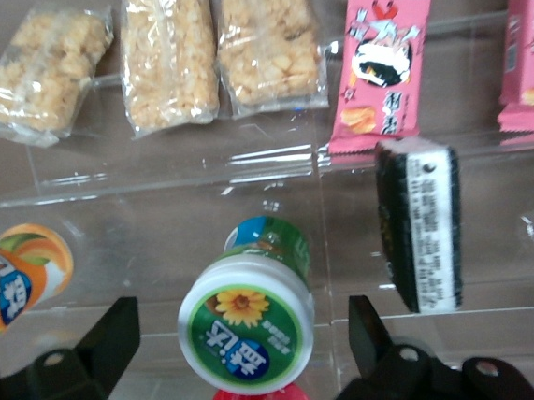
**Which vertical edge of the frame is the closest one to the black packet at (419, 222), left or right?**
right

**Which direction should the green gum at (247, 318) be nudged, left or right, to bring it sideways toward the black packet at (419, 222) in the picture?**
right

**If this photo were flipped top to bottom, which half would the orange-lidded canister at (8, 278) appear in, right or left?**
left

**With y measured upward from the image's bottom edge, is the y of the black packet at (419, 222) greater than the y of the green gum at (247, 318)?**
yes

